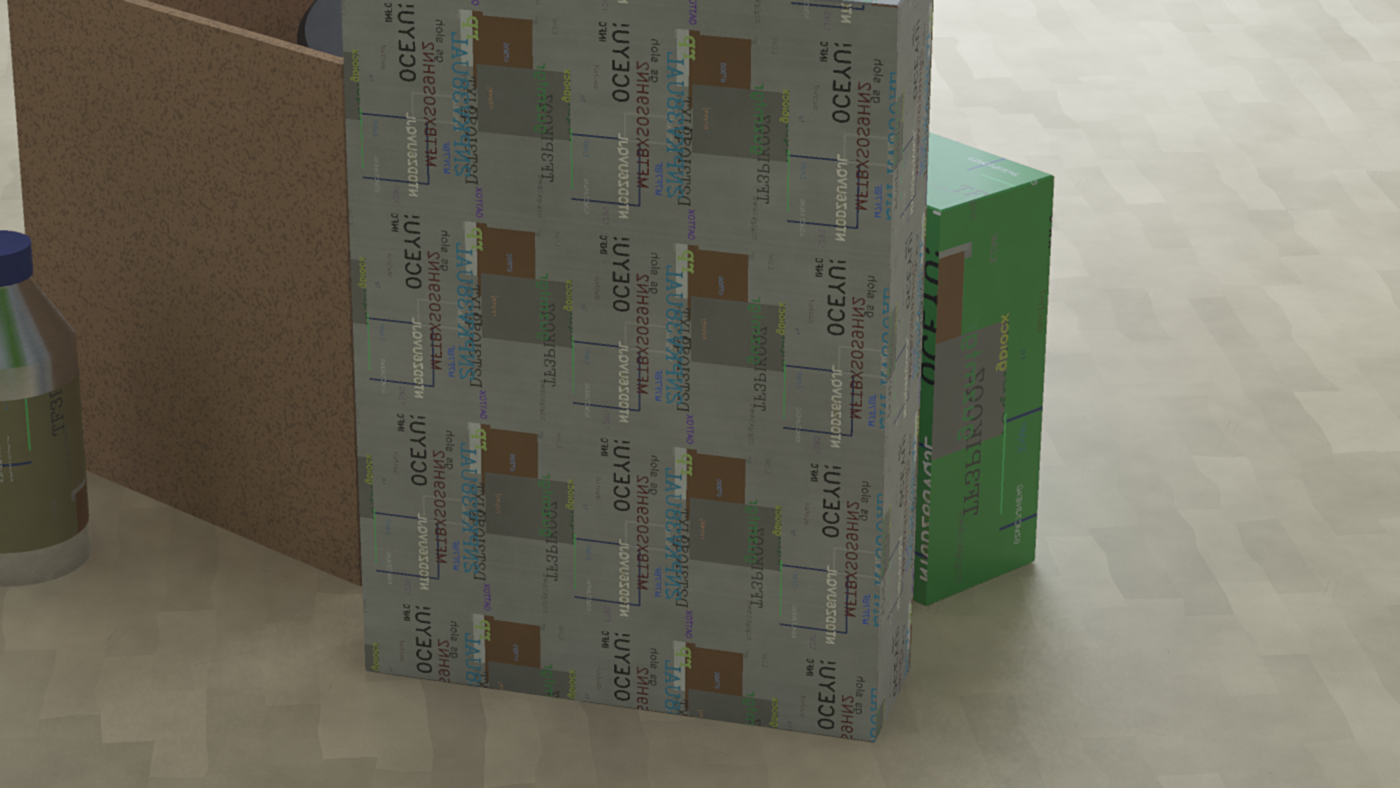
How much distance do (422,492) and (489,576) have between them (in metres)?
0.040

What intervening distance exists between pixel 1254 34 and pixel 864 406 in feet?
3.081

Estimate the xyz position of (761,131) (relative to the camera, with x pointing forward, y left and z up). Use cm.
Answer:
(116.8, -2.1, 9.1)

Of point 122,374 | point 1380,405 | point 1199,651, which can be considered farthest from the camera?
point 1380,405

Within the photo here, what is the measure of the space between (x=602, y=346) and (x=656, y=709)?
0.146 m

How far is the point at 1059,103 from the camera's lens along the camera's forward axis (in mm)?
1940

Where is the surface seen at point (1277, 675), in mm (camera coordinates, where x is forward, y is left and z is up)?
(1301, -222, -108)

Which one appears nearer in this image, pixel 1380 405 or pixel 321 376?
pixel 321 376

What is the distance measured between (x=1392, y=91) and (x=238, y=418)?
2.783 feet

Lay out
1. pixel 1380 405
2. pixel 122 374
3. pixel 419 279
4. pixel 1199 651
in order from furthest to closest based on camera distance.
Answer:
pixel 1380 405
pixel 122 374
pixel 1199 651
pixel 419 279

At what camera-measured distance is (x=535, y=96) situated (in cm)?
118.6

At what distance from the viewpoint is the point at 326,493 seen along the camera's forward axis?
1.361 metres

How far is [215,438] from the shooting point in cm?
139.9

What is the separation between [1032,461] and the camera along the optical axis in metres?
1.369

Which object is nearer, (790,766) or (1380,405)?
(790,766)

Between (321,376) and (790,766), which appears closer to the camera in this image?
(790,766)

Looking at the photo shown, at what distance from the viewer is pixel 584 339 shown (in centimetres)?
121.8

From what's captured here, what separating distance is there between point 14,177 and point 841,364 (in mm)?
753

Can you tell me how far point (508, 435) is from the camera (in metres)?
1.241

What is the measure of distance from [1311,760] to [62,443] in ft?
1.657

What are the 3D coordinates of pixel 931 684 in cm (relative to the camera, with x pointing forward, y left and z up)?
(129.2, -8.8, -11.1)

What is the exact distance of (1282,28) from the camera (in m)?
2.078

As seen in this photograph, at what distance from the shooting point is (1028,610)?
1.350 meters
